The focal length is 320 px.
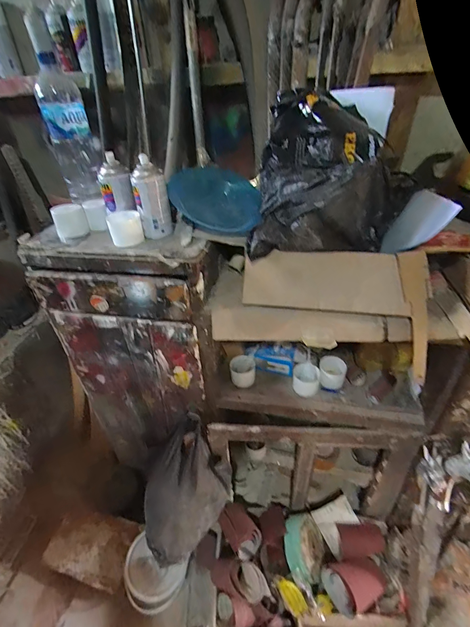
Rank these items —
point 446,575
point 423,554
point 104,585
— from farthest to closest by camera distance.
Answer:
point 104,585, point 446,575, point 423,554

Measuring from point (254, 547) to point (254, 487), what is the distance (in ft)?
0.89

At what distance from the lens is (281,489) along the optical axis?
3.625 ft

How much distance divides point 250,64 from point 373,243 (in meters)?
0.55

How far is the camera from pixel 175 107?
794 mm

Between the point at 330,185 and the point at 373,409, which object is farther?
the point at 373,409

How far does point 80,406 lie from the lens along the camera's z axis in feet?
3.81

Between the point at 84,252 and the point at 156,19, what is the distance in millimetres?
655

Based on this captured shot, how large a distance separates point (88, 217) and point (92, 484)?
977mm

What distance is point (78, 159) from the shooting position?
732mm

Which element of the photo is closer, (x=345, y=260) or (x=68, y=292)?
(x=345, y=260)

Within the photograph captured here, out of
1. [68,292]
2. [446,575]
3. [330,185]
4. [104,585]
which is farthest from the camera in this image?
[104,585]

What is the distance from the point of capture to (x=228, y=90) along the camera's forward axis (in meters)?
0.92

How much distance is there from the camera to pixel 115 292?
0.65m

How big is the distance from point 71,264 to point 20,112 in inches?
28.76

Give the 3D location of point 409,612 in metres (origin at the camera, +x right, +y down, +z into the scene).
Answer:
(0.444, 0.762, 0.812)

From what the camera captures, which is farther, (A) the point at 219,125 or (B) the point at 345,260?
(A) the point at 219,125

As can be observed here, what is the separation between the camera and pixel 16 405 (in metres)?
1.08

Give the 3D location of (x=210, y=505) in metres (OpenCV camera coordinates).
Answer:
(-0.062, 0.483, 0.801)

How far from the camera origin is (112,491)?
45.00 inches

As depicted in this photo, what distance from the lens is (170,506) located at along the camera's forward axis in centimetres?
79.4

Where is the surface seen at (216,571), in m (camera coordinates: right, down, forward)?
(-0.050, 0.683, 0.844)

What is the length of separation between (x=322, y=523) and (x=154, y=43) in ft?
4.69
